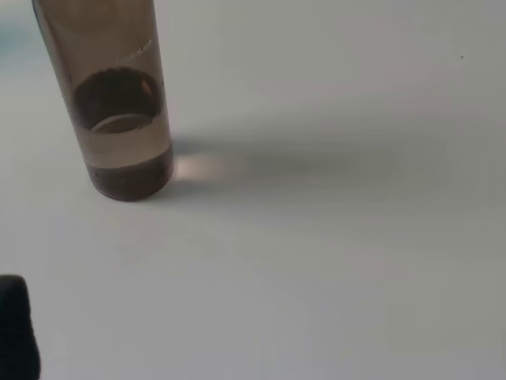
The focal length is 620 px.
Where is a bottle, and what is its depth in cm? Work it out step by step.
Location: (92, 1)
Endpoints: (46, 47), (155, 33)
Span in the image = √((155 − 46)² + (47 − 33)²) = 110 px
True span ≈ 6.2 cm
Distance = focal length × true span ÷ span in the image = 620 × 6.2 ÷ 110 = 34.9 cm
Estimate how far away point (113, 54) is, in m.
0.36
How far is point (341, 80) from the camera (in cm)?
53.9
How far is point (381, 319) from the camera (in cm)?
39.6
